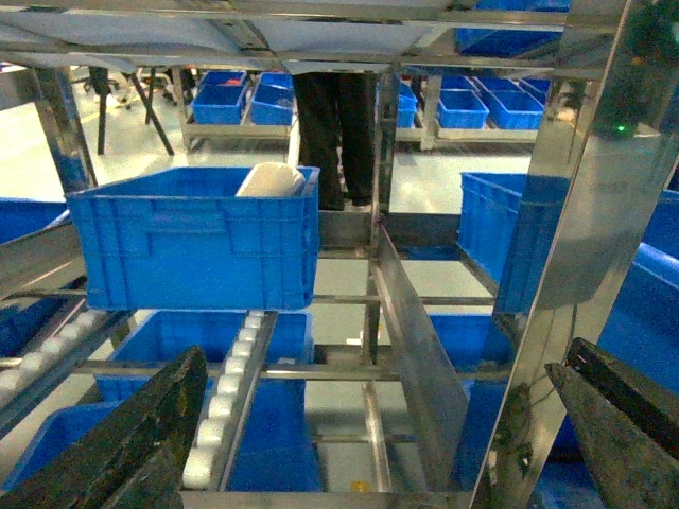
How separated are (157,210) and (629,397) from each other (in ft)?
1.84

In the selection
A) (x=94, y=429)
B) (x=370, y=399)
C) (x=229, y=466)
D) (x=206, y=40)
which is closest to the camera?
(x=94, y=429)

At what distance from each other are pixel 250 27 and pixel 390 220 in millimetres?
585

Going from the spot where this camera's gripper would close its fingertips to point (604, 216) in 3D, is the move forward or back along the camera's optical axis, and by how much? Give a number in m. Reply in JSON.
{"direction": "forward", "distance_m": 0.075}

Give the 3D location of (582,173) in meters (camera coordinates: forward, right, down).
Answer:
(0.168, 0.092, -0.036)

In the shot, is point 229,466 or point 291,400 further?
point 291,400

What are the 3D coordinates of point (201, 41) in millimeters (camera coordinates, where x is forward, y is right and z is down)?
(533, -186, -280)

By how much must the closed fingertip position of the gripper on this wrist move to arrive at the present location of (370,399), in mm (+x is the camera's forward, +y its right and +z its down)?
(999, 45, 321)

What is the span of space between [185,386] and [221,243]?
0.50m

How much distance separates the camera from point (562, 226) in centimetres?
17.8

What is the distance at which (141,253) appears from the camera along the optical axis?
56.6 centimetres

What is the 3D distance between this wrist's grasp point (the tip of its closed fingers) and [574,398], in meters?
0.04

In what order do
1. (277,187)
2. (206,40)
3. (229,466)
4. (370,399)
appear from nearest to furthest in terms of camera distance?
(229,466), (206,40), (277,187), (370,399)

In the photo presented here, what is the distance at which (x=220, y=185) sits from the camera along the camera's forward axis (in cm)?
92.2

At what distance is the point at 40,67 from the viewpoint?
2.564 feet

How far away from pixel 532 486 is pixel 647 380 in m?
0.23

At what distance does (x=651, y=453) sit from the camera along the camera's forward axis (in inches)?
2.97

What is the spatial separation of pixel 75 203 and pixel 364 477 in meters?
0.89

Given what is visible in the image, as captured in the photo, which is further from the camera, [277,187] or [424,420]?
[277,187]

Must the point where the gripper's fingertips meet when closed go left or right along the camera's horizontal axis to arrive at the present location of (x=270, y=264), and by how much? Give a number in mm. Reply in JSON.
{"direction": "left", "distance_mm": 117}

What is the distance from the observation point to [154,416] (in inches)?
2.98

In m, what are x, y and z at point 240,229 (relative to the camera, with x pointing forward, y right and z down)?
(0.563, -0.143, -0.047)

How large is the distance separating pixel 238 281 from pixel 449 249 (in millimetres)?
537

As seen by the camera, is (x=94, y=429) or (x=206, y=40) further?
(x=206, y=40)

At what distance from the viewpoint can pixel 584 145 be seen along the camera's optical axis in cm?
16.4

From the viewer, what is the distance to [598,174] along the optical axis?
0.17 metres

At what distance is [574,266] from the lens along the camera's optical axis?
0.610 feet
